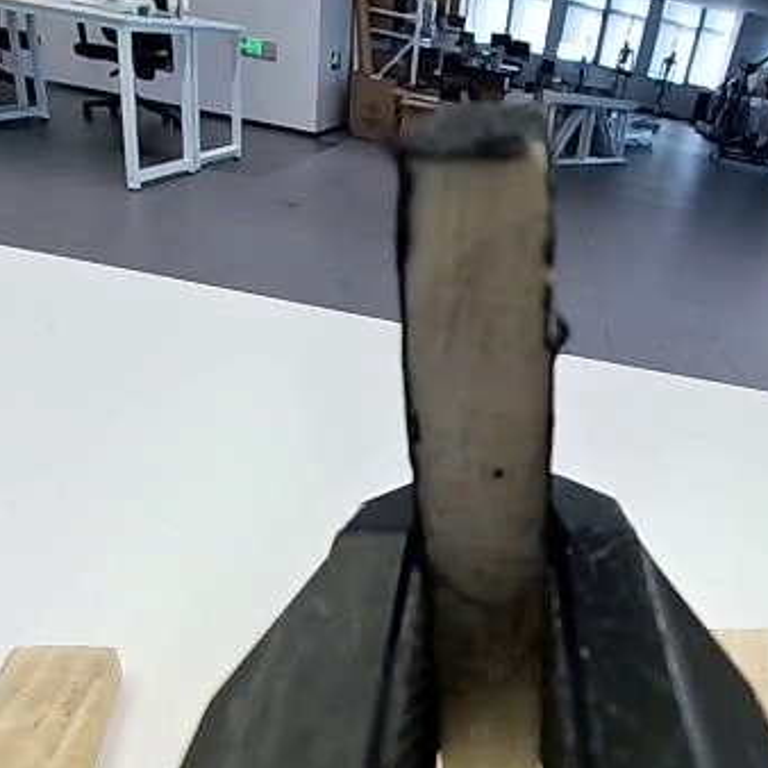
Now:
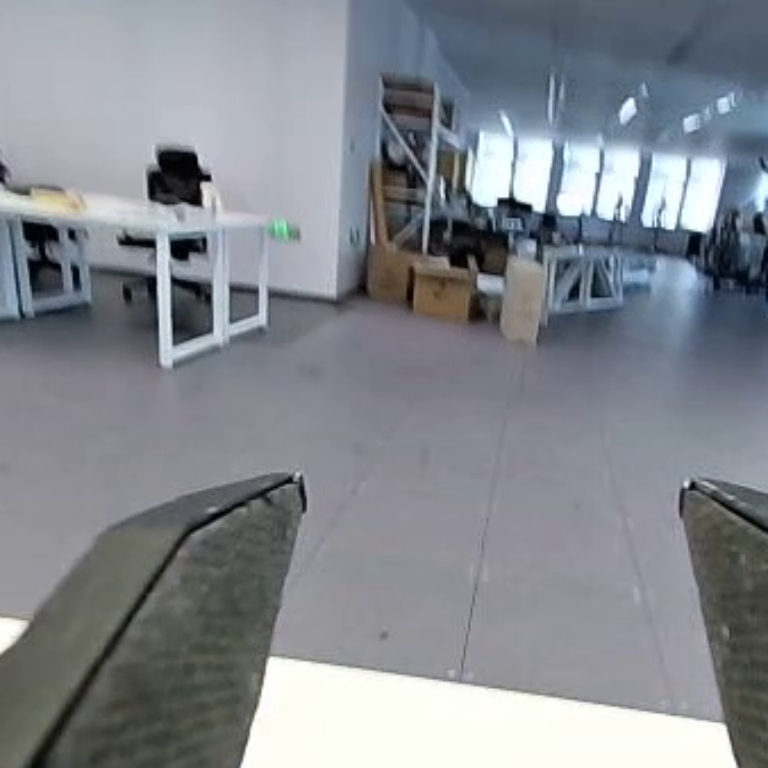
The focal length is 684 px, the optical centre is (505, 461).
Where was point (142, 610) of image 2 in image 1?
on the gripper
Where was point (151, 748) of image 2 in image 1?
on the gripper
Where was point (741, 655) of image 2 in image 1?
on the gripper
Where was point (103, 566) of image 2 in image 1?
on the gripper
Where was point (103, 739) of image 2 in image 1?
on the gripper
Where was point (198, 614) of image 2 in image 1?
on the gripper
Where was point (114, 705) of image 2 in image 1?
on the gripper
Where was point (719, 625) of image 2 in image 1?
on the gripper
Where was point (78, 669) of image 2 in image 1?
on the gripper
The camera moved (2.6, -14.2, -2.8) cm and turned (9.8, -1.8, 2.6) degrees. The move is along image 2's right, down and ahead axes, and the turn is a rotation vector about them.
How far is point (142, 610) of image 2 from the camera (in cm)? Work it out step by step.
In image 1: it moves with the camera, so can't triangulate
Depth ≈ 6.1 cm
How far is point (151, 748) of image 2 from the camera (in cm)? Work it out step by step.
In image 1: it moves with the camera, so can't triangulate
Depth ≈ 6.1 cm
